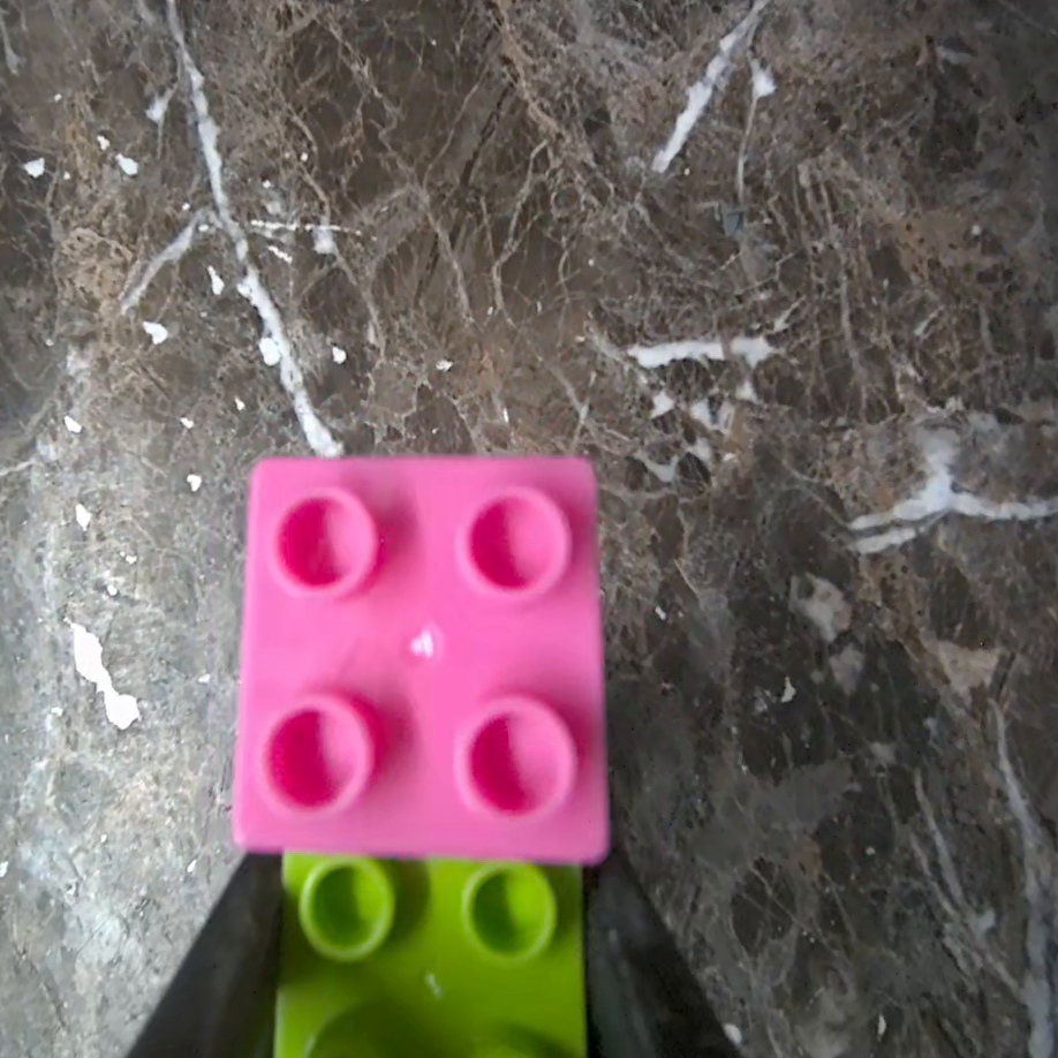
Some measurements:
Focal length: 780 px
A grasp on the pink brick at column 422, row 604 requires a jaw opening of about 31 mm.
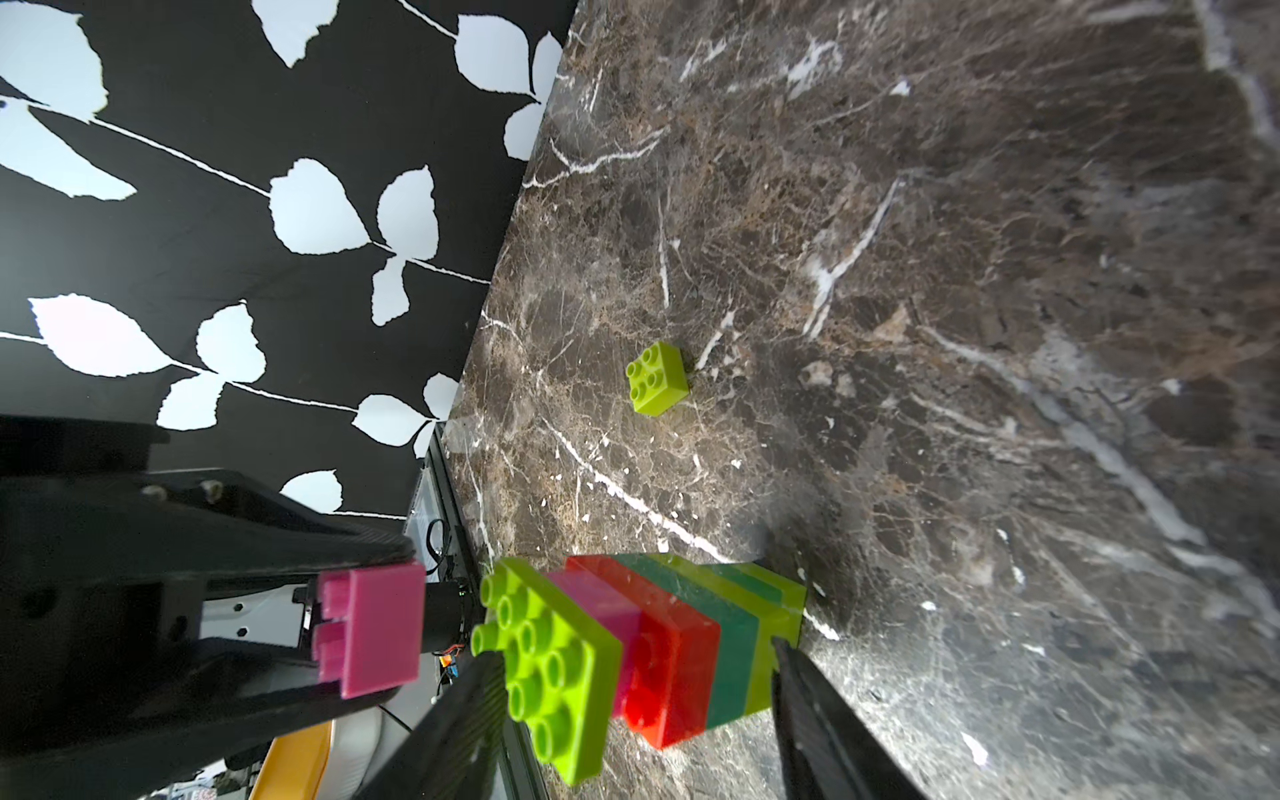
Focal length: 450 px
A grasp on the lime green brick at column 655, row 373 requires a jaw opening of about 36 mm.
